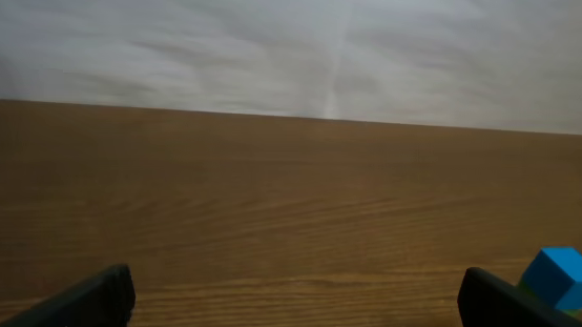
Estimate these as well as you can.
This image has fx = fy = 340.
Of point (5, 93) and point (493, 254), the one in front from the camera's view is point (493, 254).
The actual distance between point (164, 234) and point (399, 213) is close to eleven inches.
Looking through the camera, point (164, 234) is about fourteen inches away.
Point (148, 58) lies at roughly twenty-two inches from the camera.
